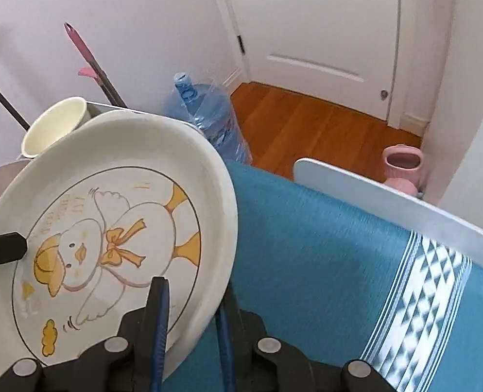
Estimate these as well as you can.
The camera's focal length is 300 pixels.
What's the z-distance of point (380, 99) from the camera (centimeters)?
Roughly 120.6 cm.
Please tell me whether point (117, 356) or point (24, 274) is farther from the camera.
Point (24, 274) is farther.
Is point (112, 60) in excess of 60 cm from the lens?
yes
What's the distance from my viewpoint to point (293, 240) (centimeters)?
25.7 cm, roughly.
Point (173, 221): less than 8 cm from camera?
no
